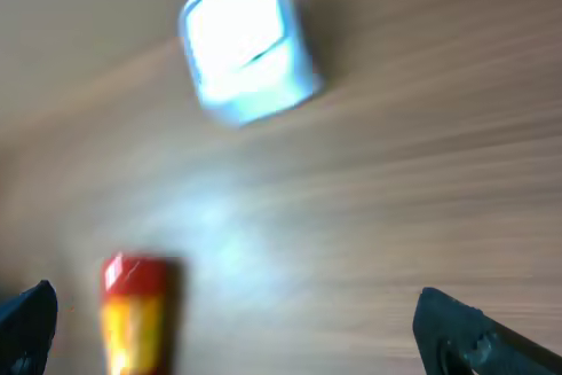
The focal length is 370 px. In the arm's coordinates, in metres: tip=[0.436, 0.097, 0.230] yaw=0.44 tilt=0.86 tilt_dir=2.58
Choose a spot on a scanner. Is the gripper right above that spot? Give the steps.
Scanner: pixel (245, 43)
Spot straight below the gripper: (397, 282)
Error right in the image ≈ -0.099 m
Error up in the image ≈ 0.209 m
Image right, in the arm's axes = (cos(yaw), sin(yaw)) = (cos(0.44), sin(0.44)) = (0.905, 0.426)
Image up, in the arm's axes = (-sin(yaw), cos(yaw)) = (-0.426, 0.905)
Move = error right * image right + error up * image up = -0.099 * (0.905, 0.426) + 0.209 * (-0.426, 0.905) = (-0.179, 0.147) m
Goal = tip + move = (0.436, 0.097) + (-0.179, 0.147) = (0.257, 0.244) m
Distance to move = sqrt((-0.179)^2 + 0.147^2) = 0.232 m
Lined up (within 0.02 m)? 0.232 >= 0.02, so no
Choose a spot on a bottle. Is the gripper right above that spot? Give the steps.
Bottle: pixel (136, 314)
Spot straight below the gripper: (397, 282)
Error right in the image ≈ -0.249 m
Error up in the image ≈ -0.038 m
Image right, in the arm's axes = (cos(yaw), sin(yaw)) = (cos(0.44), sin(0.44)) = (0.905, 0.426)
Image up, in the arm's axes = (-sin(yaw), cos(yaw)) = (-0.426, 0.905)
Move = error right * image right + error up * image up = -0.249 * (0.905, 0.426) + (-0.038) * (-0.426, 0.905) = (-0.209, -0.140) m
Goal = tip + move = (0.436, 0.097) + (-0.209, -0.140) = (0.227, -0.043) m
Distance to move = sqrt((-0.209)^2 + (-0.140)^2) = 0.252 m
Lined up (within 0.02 m)? 0.252 >= 0.02, so no
